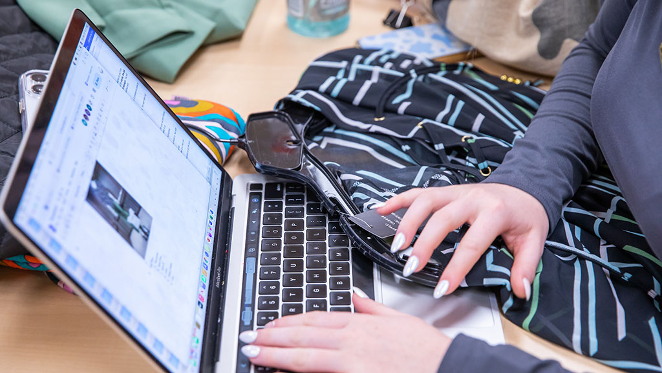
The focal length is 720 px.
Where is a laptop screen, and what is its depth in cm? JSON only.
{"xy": [125, 204], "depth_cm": 49.2}
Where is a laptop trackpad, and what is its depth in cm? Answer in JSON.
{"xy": [446, 309], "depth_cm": 55.1}
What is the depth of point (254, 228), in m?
0.612
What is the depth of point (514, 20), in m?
0.790
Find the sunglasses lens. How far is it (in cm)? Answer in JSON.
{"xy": [273, 143], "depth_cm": 66.9}
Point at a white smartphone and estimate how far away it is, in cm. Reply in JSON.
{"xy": [30, 94], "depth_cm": 67.7}
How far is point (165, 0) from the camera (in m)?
0.838
